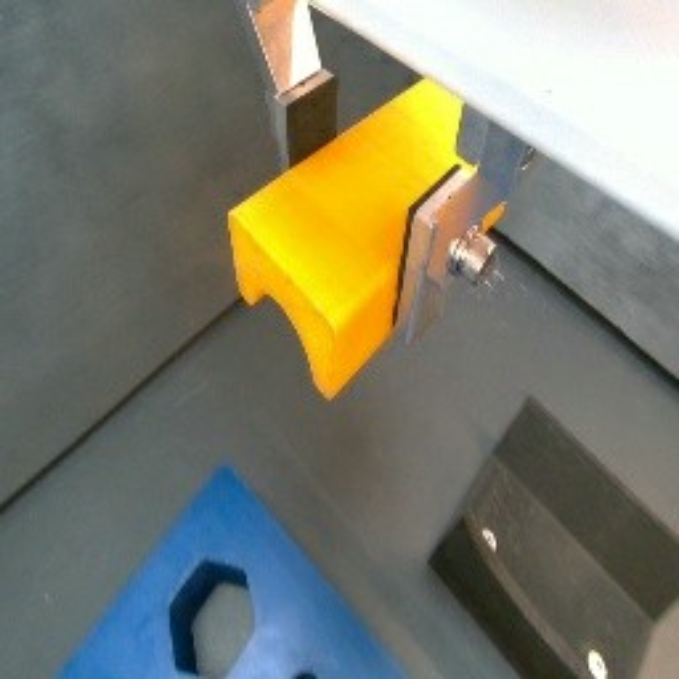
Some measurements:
Question: From this vantage point, how far off is point [308, 393]?
Answer: Looks like 12.5 inches.

Question: Point [102, 197] and point [454, 338]: which one is nearer to the camera?
Answer: Point [102, 197] is nearer the lens.

Question: What distance separates point [560, 600] from the camera?
Answer: It's about 10.1 inches away.

Question: Report the depth difference of point [576, 600] with respect to point [484, 88].
Answer: Roughly 7.3 inches.

Question: In this picture, how far from the camera is point [70, 489]?
Answer: 10.9 inches or so.

